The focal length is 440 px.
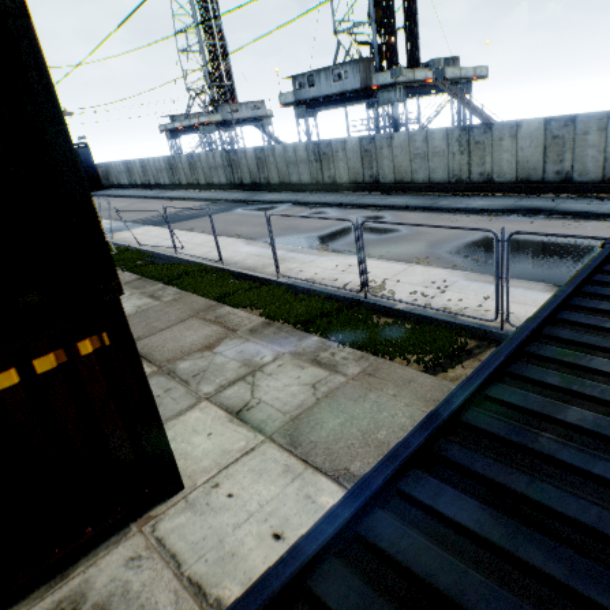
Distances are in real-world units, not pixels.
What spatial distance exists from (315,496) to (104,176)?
203ft

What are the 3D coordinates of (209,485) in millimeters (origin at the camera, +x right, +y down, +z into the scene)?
(-1341, 2554, 6420)

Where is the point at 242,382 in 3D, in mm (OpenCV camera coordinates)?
(-1221, 1526, 8817)

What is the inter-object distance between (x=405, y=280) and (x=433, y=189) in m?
13.5

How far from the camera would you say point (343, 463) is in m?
6.31

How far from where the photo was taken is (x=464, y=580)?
1630 millimetres

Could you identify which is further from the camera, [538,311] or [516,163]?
[516,163]

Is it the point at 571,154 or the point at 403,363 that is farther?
the point at 571,154

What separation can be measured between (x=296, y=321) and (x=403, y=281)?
11.3 ft

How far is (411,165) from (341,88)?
32.9 ft

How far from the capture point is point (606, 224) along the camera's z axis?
14.8m

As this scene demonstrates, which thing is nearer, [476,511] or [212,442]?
[476,511]

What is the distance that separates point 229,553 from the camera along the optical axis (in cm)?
533

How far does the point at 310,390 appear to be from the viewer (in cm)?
814

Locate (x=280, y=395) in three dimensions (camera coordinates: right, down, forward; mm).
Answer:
(-435, 1652, 8181)

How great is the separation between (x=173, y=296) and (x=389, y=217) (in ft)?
37.1

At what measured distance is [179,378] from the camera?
9398 mm

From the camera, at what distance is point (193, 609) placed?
4808 mm

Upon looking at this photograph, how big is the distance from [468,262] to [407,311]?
4.27 meters

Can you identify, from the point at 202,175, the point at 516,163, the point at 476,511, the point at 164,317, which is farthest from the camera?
the point at 202,175

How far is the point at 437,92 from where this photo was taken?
35.9m

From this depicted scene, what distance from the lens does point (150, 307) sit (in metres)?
13.8

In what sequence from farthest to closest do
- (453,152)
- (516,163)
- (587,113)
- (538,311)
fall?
(453,152) → (516,163) → (587,113) → (538,311)
